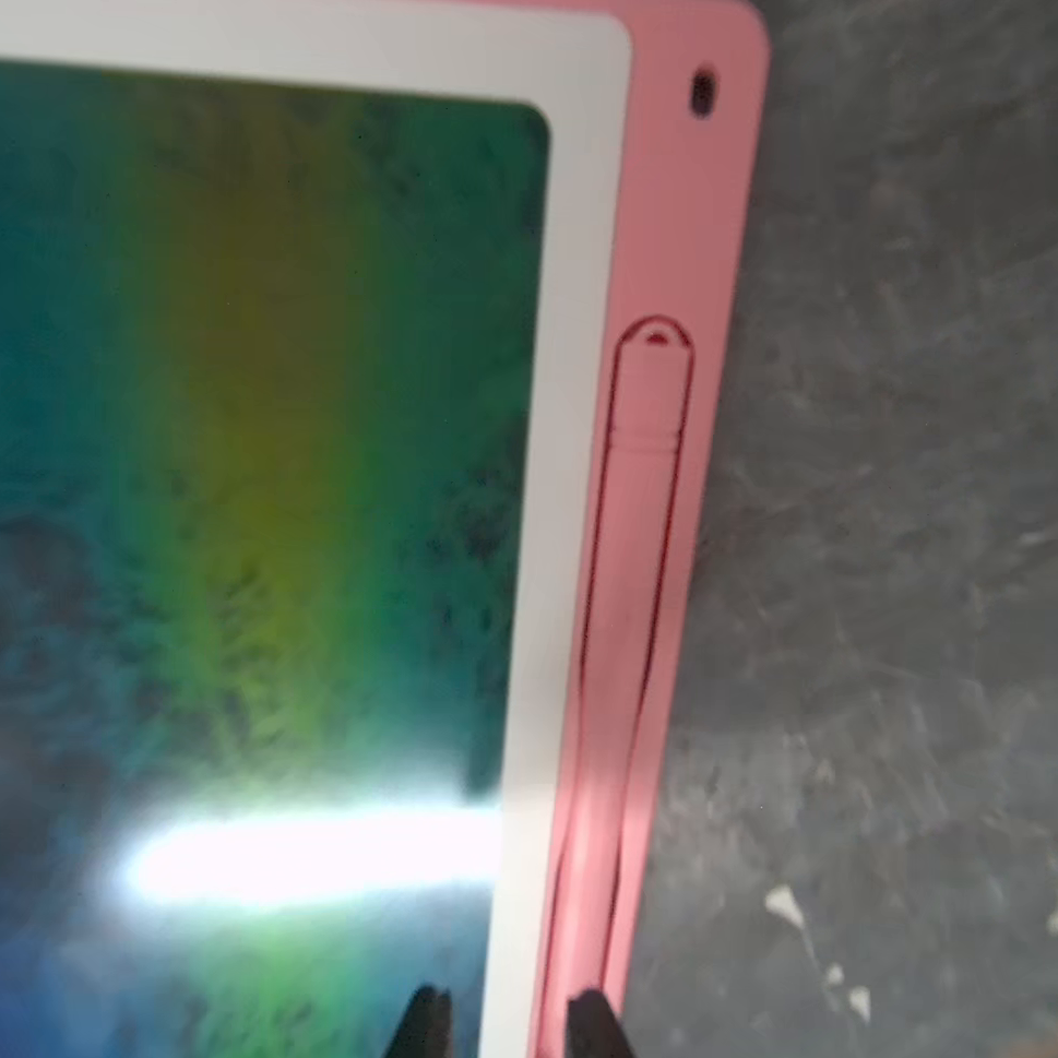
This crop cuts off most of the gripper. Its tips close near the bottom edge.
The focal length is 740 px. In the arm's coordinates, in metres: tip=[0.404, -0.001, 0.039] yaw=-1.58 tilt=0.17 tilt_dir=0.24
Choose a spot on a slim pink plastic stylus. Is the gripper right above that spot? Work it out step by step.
Slim pink plastic stylus: pixel (654, 361)
Where the gripper would land: (538, 885)
Error right in the picture ~ 0.013 m
Error up in the picture ~ 0.076 m
Picture right, in the arm's axes = (cos(yaw), sin(yaw)) = (cos(-1.58), sin(-1.58)) = (-0.009, -1.000)
Picture up, in the arm's axes = (-sin(yaw), cos(yaw)) = (1.000, -0.009)
Move = error right * picture right + error up * picture up = 0.013 * (-0.009, -1.000) + 0.076 * (1.000, -0.009) = (0.076, -0.014) m
Target = tip + move = (0.404, -0.001) + (0.076, -0.014) = (0.480, -0.015) m
Length of the move = sqrt(0.076**2 + (-0.014)**2) = 0.077 m
Lined up (within 0.02 m)? 0.077 >= 0.02, so no
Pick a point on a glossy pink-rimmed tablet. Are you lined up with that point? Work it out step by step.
Glossy pink-rimmed tablet: pixel (115, 334)
Where the gripper would land: (538, 885)
Error right in the picture ~ -0.058 m
Error up in the picture ~ 0.079 m
Picture right, in the arm's axes = (cos(yaw), sin(yaw)) = (cos(-1.58), sin(-1.58)) = (-0.009, -1.000)
Picture up, in the arm's axes = (-sin(yaw), cos(yaw)) = (1.000, -0.009)
Move = error right * picture right + error up * picture up = -0.058 * (-0.009, -1.000) + 0.079 * (1.000, -0.009) = (0.080, 0.057) m
Target = tip + move = (0.404, -0.001) + (0.080, 0.057) = (0.484, 0.056) m
Length of the move = sqrt(0.080**2 + 0.057**2) = 0.098 m
Lined up (within 0.02 m)? 0.098 >= 0.02, so no
